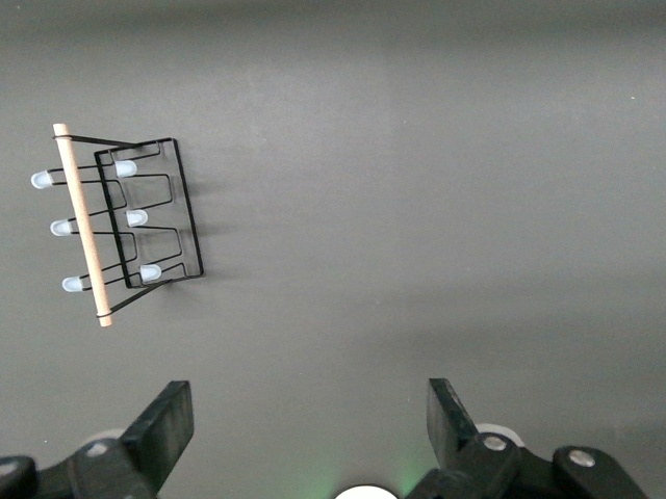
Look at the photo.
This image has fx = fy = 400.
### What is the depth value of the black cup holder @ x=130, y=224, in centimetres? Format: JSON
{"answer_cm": 51.8}

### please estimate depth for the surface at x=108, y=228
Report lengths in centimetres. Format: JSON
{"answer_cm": 66.7}

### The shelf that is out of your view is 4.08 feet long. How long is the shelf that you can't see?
4.08 feet

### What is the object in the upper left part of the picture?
It is a black wire rack with white-tipped prongs and a wooden bar.

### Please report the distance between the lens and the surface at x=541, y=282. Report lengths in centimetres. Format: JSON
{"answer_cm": 66.1}

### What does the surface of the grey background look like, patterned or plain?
Plain, with a few tiny specks

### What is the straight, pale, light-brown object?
A wooden rod

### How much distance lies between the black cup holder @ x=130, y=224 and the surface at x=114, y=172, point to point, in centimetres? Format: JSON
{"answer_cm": 18.8}

